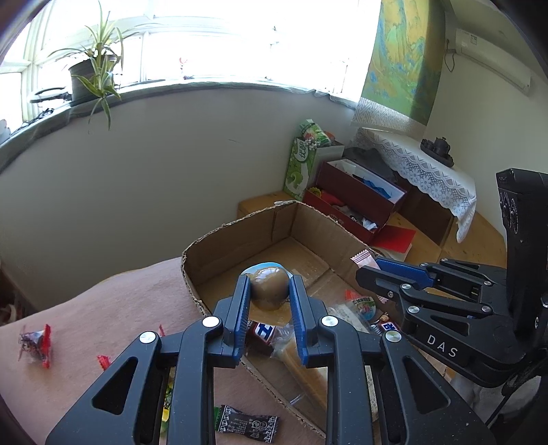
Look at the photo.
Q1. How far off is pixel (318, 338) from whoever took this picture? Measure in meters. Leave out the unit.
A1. 0.073

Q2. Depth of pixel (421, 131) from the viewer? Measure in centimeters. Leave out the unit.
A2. 145.2

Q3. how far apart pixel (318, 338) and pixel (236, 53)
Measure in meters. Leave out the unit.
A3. 1.506

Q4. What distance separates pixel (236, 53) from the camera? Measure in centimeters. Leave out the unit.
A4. 100.4

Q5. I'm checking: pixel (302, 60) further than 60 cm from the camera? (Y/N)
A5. Y

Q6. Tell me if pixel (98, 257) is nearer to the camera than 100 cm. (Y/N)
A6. Y

